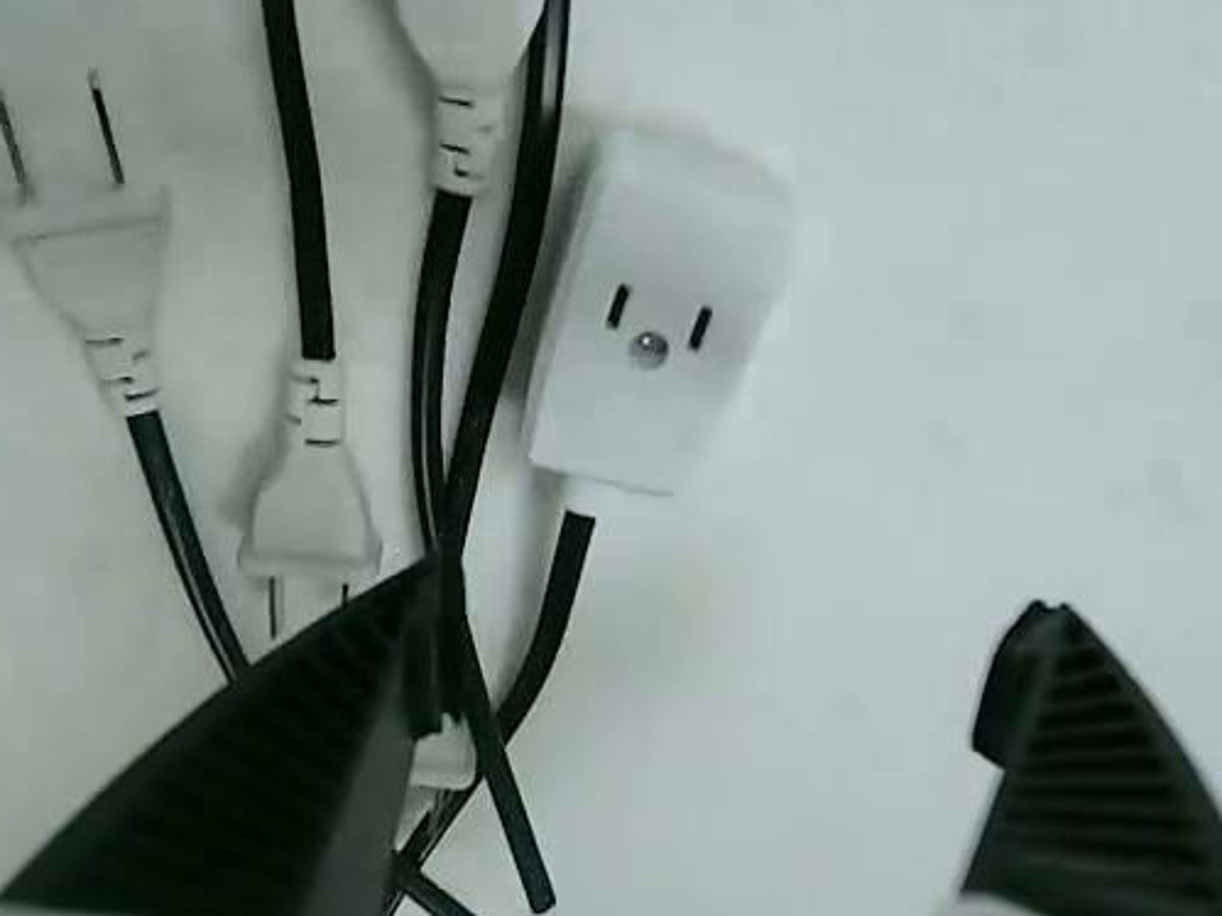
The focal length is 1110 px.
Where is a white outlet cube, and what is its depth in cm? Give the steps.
Pixel: (652, 322)
Opposite edges: (613, 484), (709, 142)
Span in pixels = sqrt((709 - 613)^2 + (484 - 142)^2) = 355 px
Actual span ≈ 5.5 cm
Depth = focal length * actual span / span in pixels = 1110 * 5.5 / 355 = 17.2 cm
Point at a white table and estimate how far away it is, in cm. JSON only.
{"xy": [1007, 165], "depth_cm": 16.5}
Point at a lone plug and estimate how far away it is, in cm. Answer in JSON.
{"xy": [79, 238], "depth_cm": 17.9}
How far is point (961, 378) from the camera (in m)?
0.181
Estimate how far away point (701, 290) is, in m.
0.161
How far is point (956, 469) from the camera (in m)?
0.189
